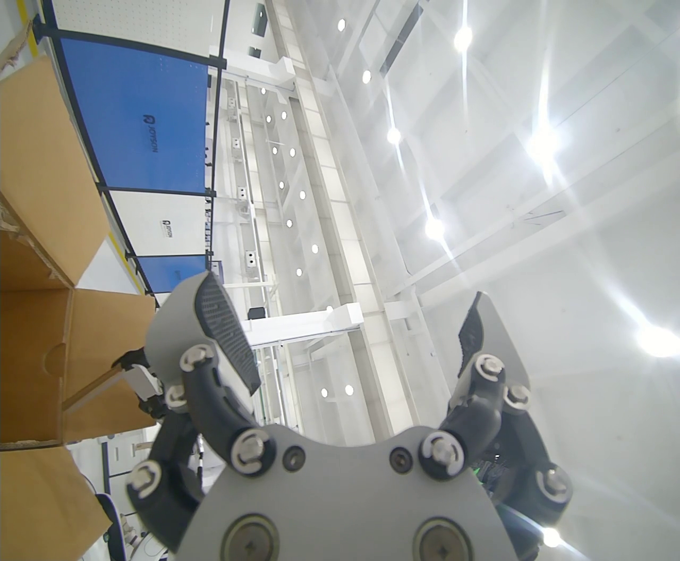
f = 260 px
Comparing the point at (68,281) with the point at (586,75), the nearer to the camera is the point at (68,281).
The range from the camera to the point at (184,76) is 6 feet.
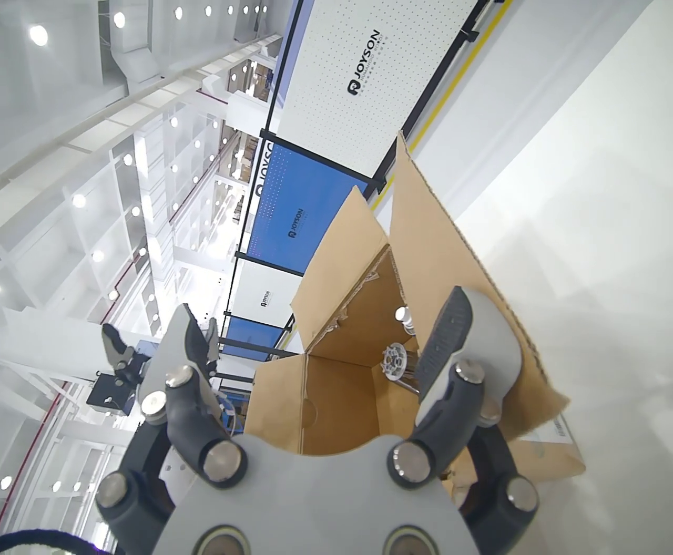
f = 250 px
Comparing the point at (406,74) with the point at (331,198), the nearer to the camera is the point at (406,74).
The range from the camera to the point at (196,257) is 19 feet.
